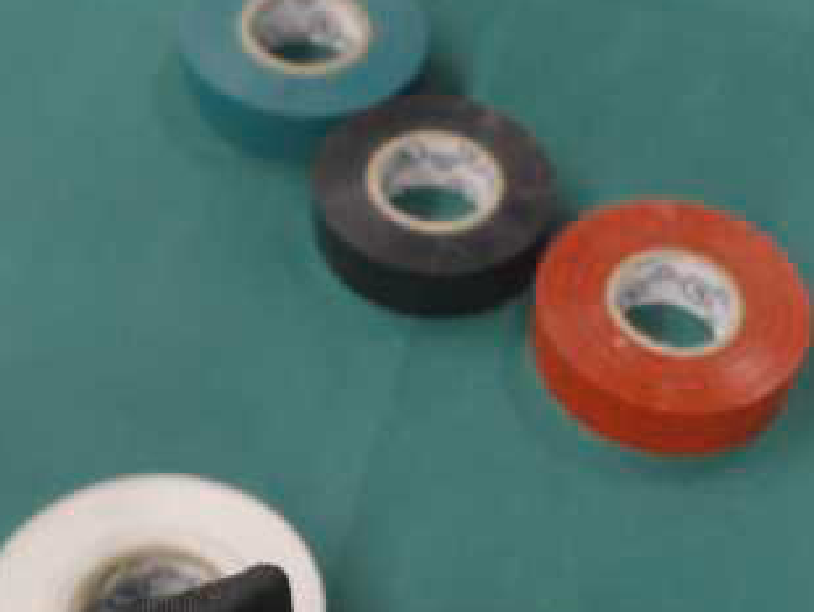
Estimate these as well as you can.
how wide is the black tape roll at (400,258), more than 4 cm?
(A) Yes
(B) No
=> (A) Yes
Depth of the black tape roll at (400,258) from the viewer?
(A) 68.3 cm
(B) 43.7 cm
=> (B) 43.7 cm
